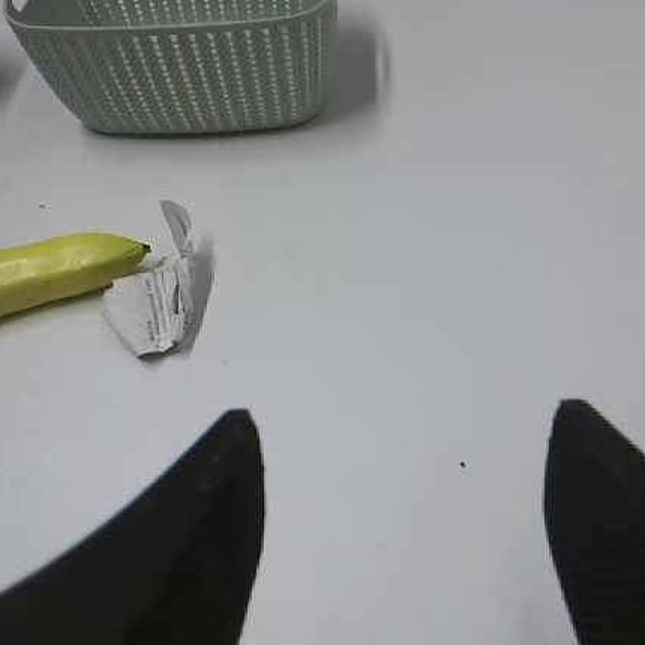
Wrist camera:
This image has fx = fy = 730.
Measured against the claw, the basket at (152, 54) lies left.
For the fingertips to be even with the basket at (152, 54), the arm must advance 15.1 in.
